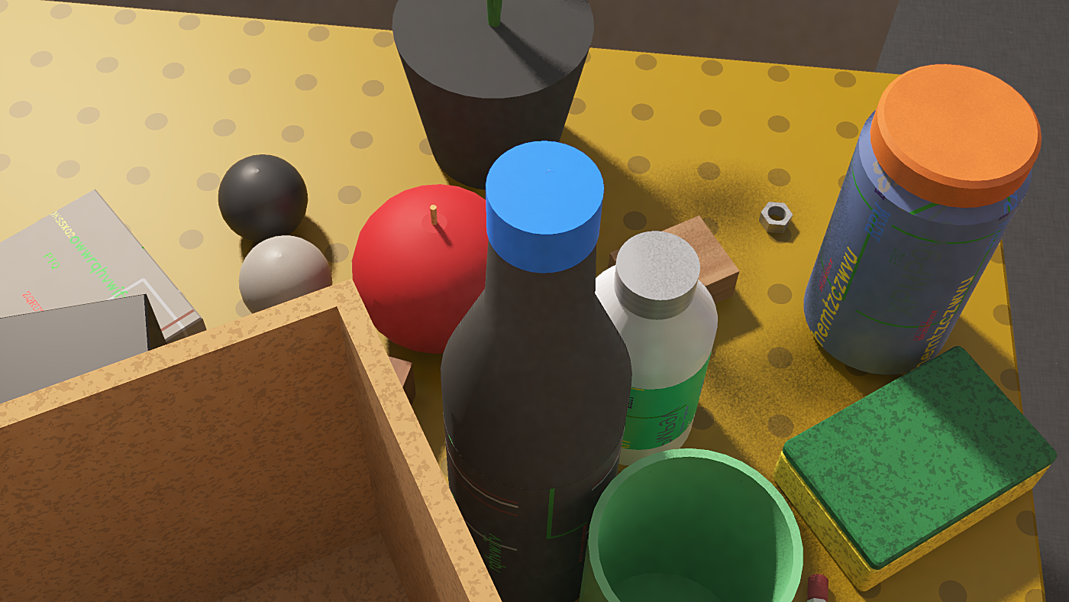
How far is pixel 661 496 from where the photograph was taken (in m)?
0.457

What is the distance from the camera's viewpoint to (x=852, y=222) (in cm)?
51.0

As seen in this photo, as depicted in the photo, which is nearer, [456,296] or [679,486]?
[679,486]

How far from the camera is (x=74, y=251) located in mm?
569

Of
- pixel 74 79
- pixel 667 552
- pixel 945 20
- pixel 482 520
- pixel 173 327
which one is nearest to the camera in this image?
pixel 482 520

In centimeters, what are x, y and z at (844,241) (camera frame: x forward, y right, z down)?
(52.2, 12.3, -2.4)

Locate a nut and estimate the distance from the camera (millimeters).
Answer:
(776,211), 618 millimeters

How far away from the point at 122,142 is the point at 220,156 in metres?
0.049

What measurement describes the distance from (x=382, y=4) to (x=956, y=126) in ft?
1.952

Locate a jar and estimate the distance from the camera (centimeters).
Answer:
(919, 215), 47.8 centimeters

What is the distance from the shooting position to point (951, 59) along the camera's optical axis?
5.489ft

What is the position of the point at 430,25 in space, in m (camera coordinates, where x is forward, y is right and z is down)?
(0.573, -0.045, -0.120)

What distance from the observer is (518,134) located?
581mm

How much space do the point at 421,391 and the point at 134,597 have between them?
0.484 feet

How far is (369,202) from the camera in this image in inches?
24.38

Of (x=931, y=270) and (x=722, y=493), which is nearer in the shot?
(x=722, y=493)

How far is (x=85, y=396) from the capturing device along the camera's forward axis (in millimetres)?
367

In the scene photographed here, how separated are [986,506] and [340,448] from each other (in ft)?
0.837

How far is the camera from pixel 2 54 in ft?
2.183
